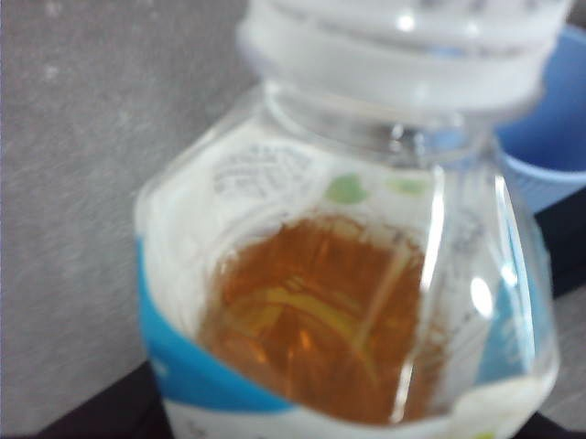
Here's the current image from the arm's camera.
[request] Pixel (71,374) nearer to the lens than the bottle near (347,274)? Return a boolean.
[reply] false
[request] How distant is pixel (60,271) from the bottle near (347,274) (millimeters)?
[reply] 203 mm or so.
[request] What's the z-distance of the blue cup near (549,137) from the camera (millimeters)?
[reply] About 228 mm.
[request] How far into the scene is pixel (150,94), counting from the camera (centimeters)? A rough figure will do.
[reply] Pixel (150,94) sits about 32 cm away.
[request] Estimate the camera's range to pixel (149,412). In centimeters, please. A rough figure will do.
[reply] The depth is 8 cm.
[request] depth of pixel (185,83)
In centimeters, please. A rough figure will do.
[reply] Approximately 33 cm.
